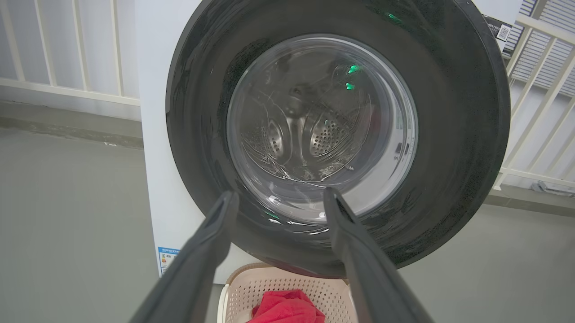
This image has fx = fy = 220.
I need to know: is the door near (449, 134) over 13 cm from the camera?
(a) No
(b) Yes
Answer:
b
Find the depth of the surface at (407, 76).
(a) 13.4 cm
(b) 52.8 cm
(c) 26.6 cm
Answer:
c
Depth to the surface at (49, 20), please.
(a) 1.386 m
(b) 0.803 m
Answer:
b
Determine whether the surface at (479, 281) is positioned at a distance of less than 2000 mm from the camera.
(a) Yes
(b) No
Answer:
a
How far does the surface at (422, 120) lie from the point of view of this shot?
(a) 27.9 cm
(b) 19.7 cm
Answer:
a
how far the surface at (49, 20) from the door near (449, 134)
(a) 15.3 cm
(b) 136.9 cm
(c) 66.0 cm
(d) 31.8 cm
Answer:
b
